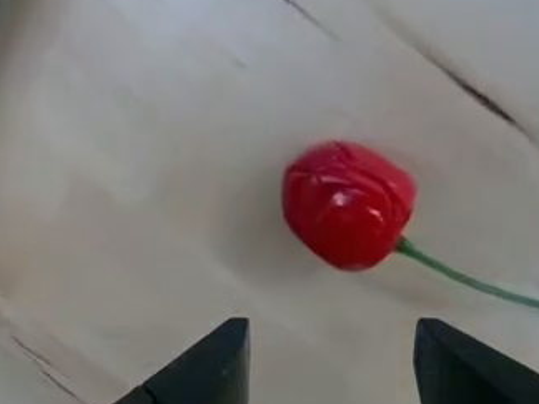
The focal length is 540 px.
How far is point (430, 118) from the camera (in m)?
0.11
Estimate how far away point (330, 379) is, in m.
0.13
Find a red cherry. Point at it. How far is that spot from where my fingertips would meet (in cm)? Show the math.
Where the fingertips would meet: pixel (343, 346), depth ≈ 11.0 cm
Red cherry: pixel (350, 203), depth ≈ 9.8 cm
Ahead = object depth - fingertip depth = 9.8 - 11.0 = -1.2 cm
Right of the fingertips ≈ 0.0 cm
Down from the fingertips ≈ -2.8 cm
Distance = sqrt(ahead^2 + right^2 + down^2) = sqrt((-1.2)^2 + 0.0^2 + (-2.8)^2) = 3.0 cm
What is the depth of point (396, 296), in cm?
12.2
